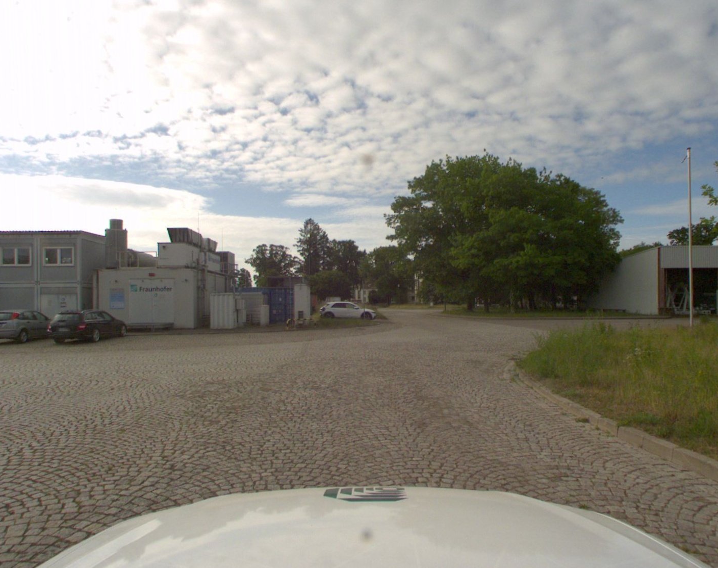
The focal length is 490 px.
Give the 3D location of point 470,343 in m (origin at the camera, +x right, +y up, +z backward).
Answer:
(4.33, -2.29, -19.07)

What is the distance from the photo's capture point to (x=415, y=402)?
7875 mm

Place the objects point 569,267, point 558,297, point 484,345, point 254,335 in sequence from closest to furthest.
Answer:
1. point 484,345
2. point 254,335
3. point 569,267
4. point 558,297

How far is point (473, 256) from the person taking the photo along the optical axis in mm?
45297

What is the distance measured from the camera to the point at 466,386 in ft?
31.6

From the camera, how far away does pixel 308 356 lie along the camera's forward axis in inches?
572

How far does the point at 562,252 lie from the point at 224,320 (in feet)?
91.5

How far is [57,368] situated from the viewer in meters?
11.7

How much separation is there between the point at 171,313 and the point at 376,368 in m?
20.4

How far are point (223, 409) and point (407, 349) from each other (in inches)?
403

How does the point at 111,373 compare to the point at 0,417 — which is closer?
the point at 0,417

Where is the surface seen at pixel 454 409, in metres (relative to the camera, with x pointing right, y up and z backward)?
(1.47, -1.89, -7.51)

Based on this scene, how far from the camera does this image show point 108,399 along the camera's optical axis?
774cm

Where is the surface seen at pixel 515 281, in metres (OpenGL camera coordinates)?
(14.37, 0.19, -45.32)

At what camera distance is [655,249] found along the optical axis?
4067cm

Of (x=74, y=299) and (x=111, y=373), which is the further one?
(x=74, y=299)

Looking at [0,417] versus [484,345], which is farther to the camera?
[484,345]

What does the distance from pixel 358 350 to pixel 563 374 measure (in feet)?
26.1

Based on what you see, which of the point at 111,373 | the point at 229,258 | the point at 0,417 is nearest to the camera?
the point at 0,417

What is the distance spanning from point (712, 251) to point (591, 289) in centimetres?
1228

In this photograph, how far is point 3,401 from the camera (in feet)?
25.1

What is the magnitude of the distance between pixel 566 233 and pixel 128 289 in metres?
32.8

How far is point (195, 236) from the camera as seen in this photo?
31.7 metres
